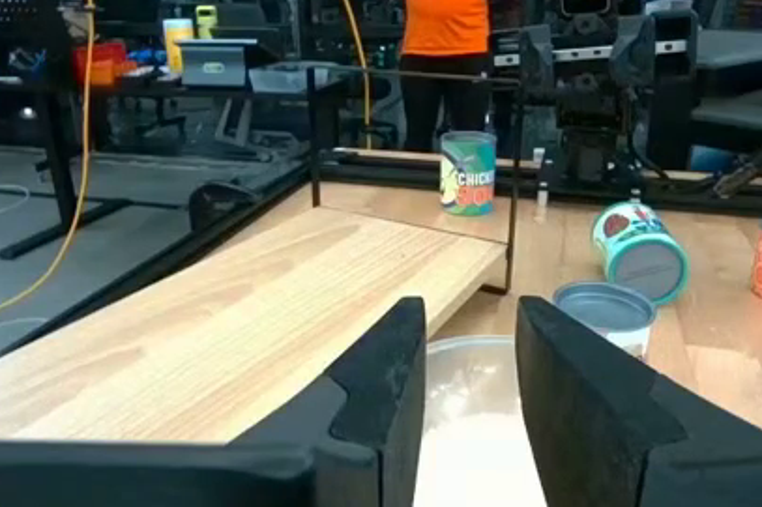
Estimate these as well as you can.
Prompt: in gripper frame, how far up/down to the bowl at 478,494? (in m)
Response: down: 0.174 m

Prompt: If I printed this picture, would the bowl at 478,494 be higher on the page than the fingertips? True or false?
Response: false

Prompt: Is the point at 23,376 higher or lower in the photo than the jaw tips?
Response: lower

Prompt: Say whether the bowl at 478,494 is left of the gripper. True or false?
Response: false

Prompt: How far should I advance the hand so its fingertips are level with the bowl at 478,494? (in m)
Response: 0.134 m

